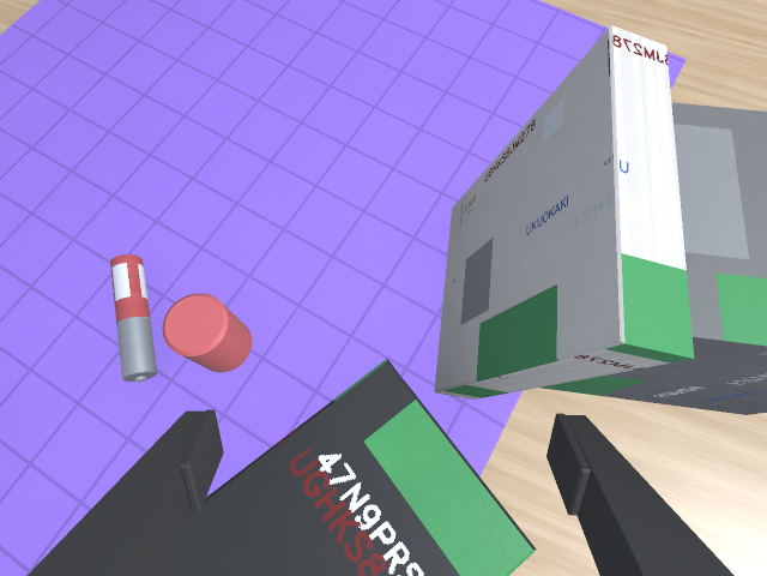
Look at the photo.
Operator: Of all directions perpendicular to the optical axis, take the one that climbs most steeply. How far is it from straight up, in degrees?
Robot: 70
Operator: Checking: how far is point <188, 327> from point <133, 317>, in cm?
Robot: 3
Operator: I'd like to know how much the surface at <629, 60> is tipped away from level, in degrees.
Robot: 16
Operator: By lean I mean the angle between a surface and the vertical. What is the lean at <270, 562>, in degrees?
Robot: 90
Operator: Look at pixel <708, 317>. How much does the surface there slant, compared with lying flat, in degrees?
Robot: 0
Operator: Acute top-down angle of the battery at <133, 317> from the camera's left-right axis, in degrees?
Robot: 74
